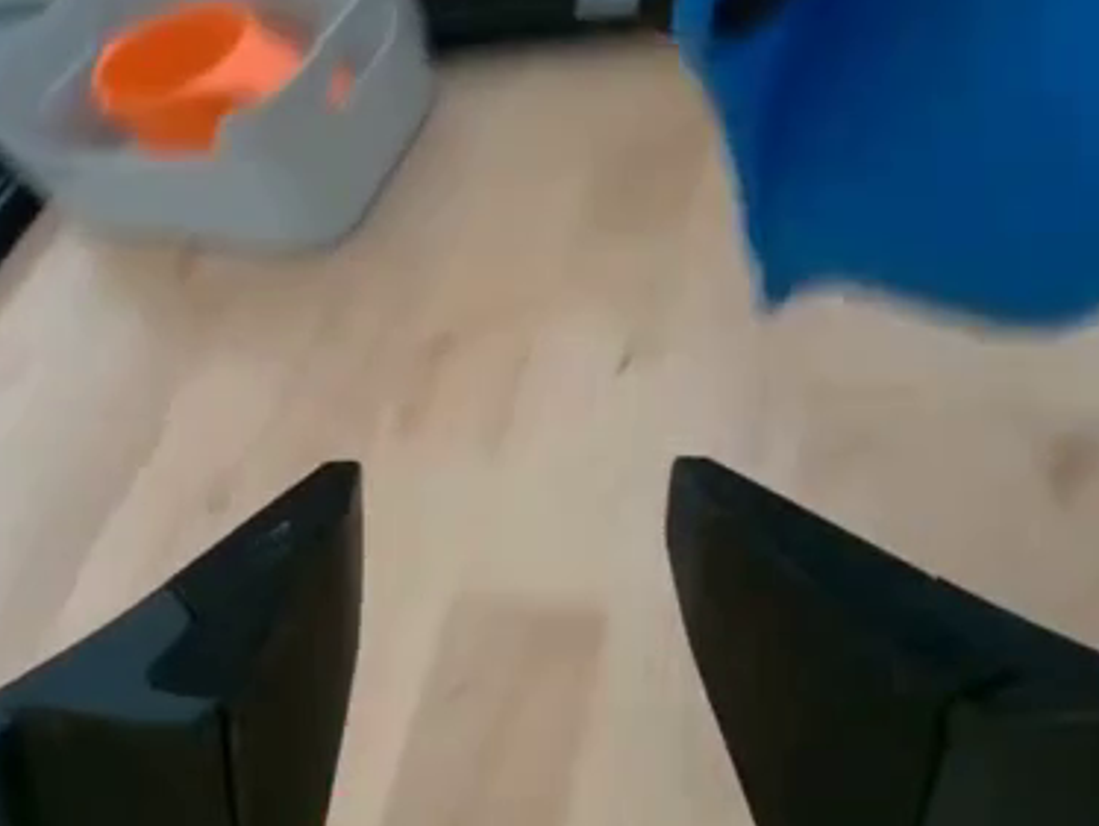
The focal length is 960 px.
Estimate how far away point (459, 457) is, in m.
0.320
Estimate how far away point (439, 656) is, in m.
0.277
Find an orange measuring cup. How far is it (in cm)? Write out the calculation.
Location: (201, 60)
Edge pixels: (123, 125), (258, 11)
Apparent size = √((258 − 123)² + (125 − 11)²) = 177 px
Real size ≈ 8.5 cm
Distance = focal length × real size / apparent size = 960 × 8.5 / 177 = 46.1 cm
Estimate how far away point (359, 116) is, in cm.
40.9
